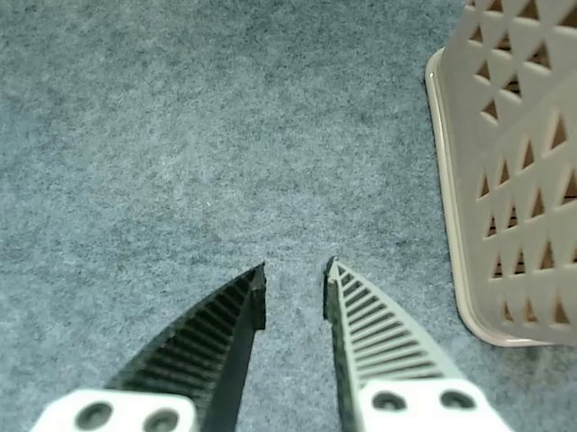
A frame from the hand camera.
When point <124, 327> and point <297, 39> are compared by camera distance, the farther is point <297, 39>.
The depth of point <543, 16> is eleven centimetres.
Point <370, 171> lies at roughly nineteen centimetres from the camera.
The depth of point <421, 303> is eighteen centimetres.
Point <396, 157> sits nineteen centimetres from the camera.
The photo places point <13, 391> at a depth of seventeen centimetres.
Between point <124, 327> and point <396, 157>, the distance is fifteen centimetres.
